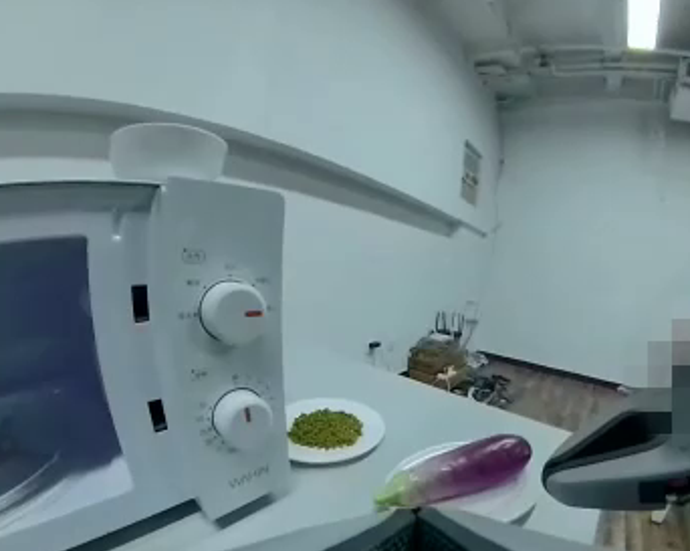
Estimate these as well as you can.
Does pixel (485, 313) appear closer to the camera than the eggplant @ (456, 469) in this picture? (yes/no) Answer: No.
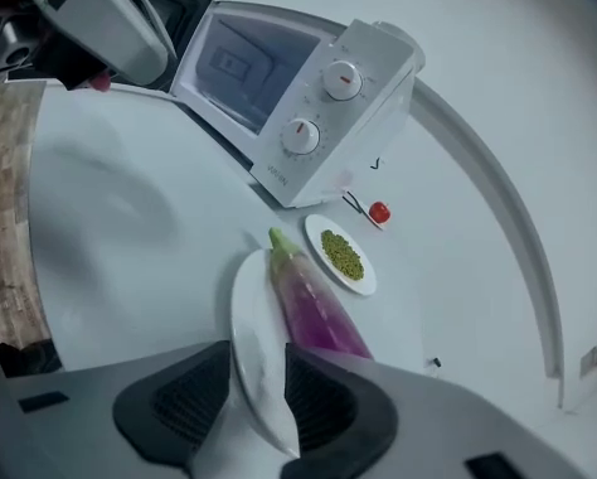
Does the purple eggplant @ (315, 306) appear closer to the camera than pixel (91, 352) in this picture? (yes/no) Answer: No.
